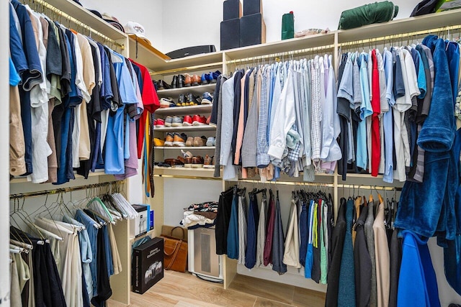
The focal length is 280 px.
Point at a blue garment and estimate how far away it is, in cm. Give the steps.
Pixel: (363, 113)
Opposite edges: (363, 168), (364, 53)
Span in the image = sqrt((364 - 363)**2 + (168 - 53)**2) = 115 px
Actual span ~ 66.3 cm
Distance = focal length * actual span / span in the image = 280 * 66.3 / 115 = 161.4 cm
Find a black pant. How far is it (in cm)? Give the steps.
Pixel: (223, 221)
Opposite edges: (220, 254), (227, 189)
Span in the image = sqrt((227 - 220)**2 + (254 - 189)**2) = 65 px
Actual span ~ 47.7 cm
Distance = focal length * actual span / span in the image = 280 * 47.7 / 65 = 205.5 cm
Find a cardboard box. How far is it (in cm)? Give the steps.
Pixel: (147, 264)
Opposite edges: (138, 292), (156, 236)
Span in the image = sqrt((156 - 138)**2 + (292 - 236)**2) = 59 px
Actual span ~ 44.1 cm
Distance = focal length * actual span / span in the image = 280 * 44.1 / 59 = 209.3 cm
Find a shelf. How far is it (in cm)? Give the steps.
Pixel: (281, 46)
Opposite edges: (225, 55), (333, 37)
Span in the image = sqrt((333 - 225)**2 + (55 - 37)**2) = 109 px
Actual span ~ 78.8 cm
Distance = focal length * actual span / span in the image = 280 * 78.8 / 109 = 202.4 cm
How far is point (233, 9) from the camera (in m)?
2.14
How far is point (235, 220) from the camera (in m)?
2.01
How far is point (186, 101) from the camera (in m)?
2.27
